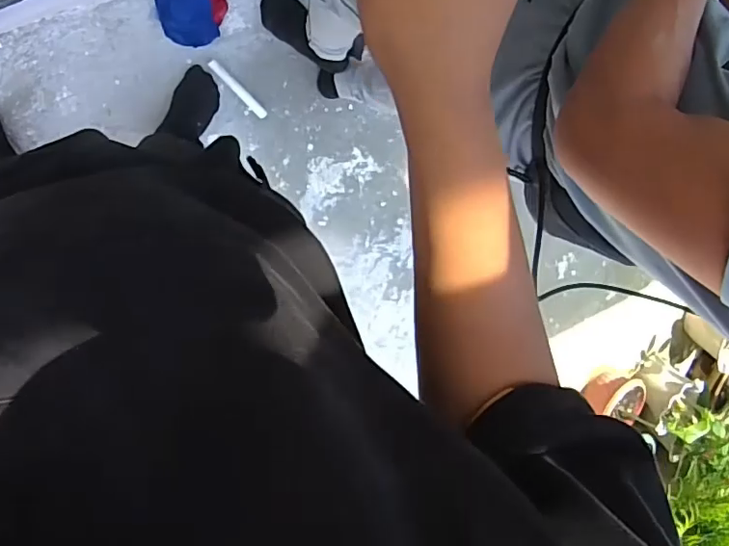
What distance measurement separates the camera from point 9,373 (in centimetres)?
21.4

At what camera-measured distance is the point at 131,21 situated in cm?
106.4

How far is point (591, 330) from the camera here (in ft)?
6.769

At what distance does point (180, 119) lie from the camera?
1149mm

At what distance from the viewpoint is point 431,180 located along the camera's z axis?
0.280m

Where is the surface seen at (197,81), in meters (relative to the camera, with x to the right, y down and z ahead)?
(-0.331, -0.403, 1.158)

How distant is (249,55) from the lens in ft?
3.937

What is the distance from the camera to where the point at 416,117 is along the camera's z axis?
260 mm

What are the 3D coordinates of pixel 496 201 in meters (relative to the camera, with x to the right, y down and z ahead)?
(0.065, -0.034, 0.284)

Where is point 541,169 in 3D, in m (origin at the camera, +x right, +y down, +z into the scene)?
(0.176, -0.098, 0.555)

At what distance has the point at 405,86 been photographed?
0.826ft

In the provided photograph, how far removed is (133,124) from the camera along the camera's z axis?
44.26 inches

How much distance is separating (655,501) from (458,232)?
0.175 metres
